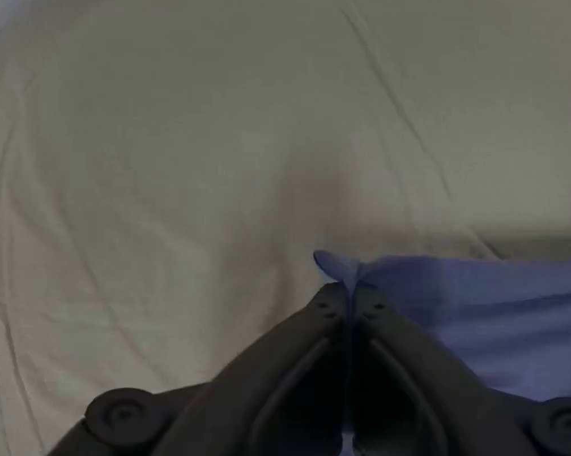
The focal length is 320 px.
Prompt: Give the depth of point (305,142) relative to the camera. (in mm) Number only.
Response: 243

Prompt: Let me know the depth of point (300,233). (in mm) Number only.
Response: 214

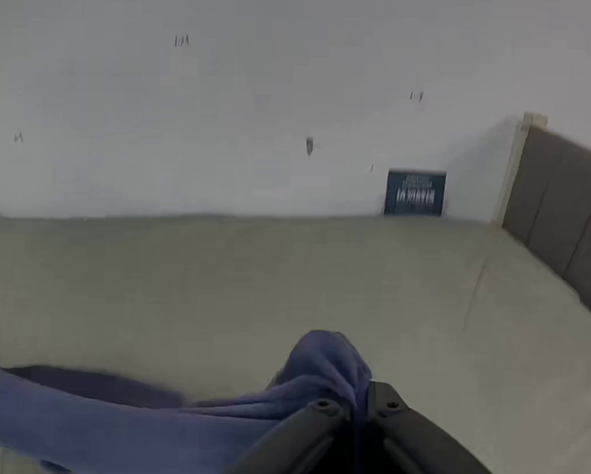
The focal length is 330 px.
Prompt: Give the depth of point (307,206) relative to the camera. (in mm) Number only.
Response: 926

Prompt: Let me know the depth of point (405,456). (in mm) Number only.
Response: 64

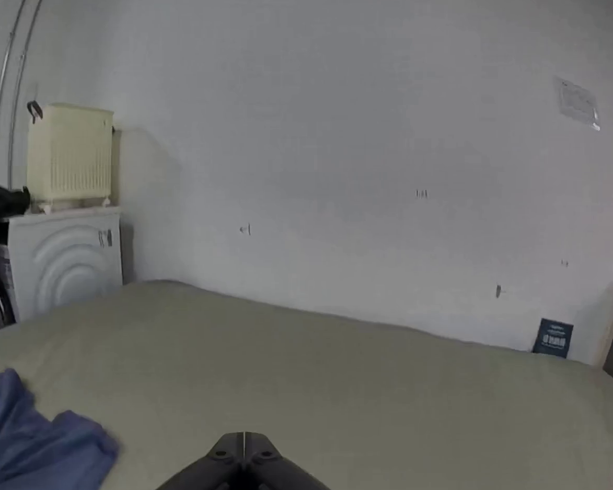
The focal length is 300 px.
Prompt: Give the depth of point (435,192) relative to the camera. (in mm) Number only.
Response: 974

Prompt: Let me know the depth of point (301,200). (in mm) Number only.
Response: 1092

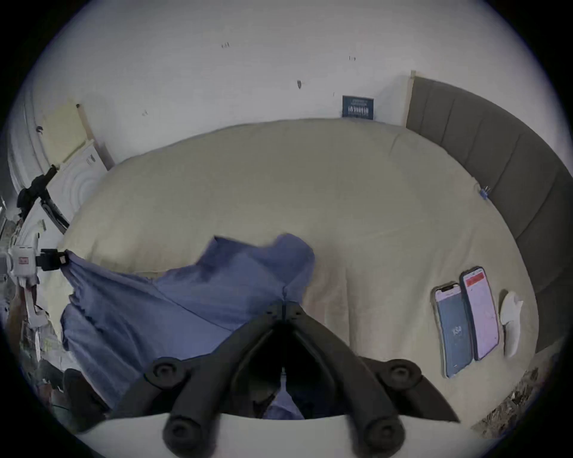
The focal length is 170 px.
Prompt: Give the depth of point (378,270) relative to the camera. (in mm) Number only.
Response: 215

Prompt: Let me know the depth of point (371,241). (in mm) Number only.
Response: 244

